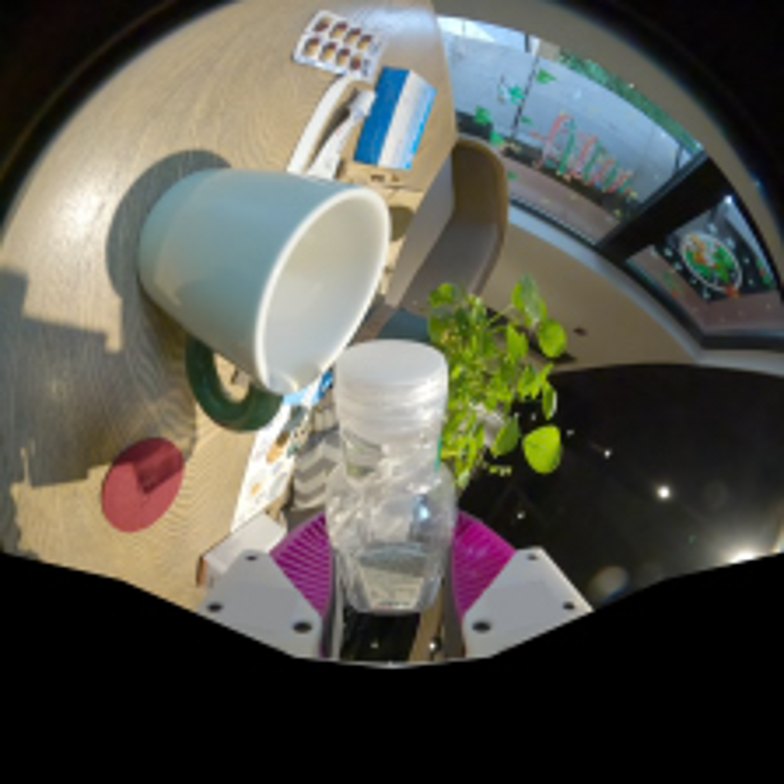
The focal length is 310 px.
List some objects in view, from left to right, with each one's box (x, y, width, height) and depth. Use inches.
light blue mug: [136, 168, 252, 262]; 2.8 in
brown chair: [378, 136, 130, 200]; 49.0 in

